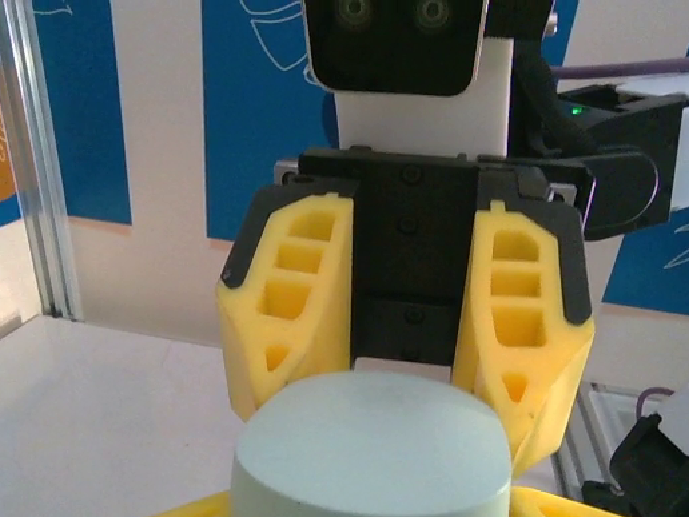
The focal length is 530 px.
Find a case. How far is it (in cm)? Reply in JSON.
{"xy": [367, 494], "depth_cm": 6.3}
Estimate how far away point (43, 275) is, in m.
0.762
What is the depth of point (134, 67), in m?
0.642
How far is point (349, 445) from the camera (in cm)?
7.3
